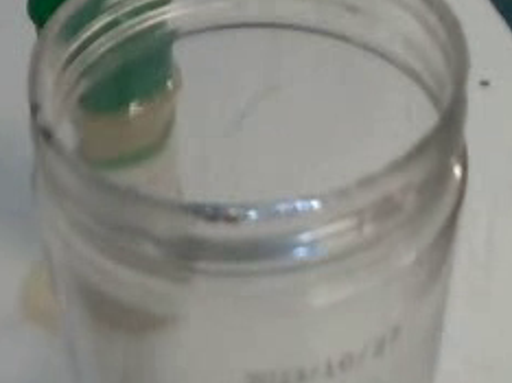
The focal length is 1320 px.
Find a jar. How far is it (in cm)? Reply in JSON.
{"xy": [254, 303], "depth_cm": 17.7}
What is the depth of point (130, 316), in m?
0.186
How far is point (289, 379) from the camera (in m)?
0.189
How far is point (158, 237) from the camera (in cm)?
17.2
